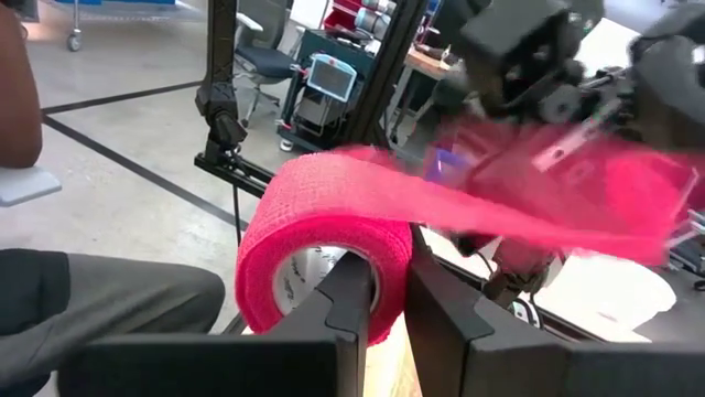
Relative to the camera, the roll seen at (321, 248) sits at a depth of 4 in.
From the viewpoint of this photo, pixel (636, 269) is 66 in away.
The range from the camera to pixel (49, 105) is 84 in.
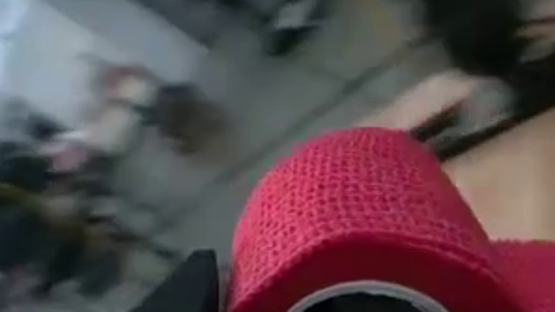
Relative to the camera, the red bandage roll seen at (354, 268) sits at a depth of 3 in.
From the viewpoint of this photo, pixel (66, 107) is 158 in away.
The range from the camera to pixel (507, 14) is 25 in.
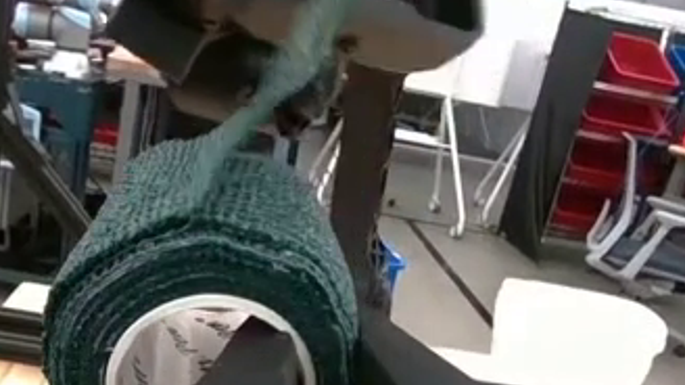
Relative to the camera, pixel (324, 348) sits at a depth of 4 in.
From the viewpoint of this photo, pixel (475, 68) is 195 in away.
The range from the camera to pixel (667, 72) is 176 in.
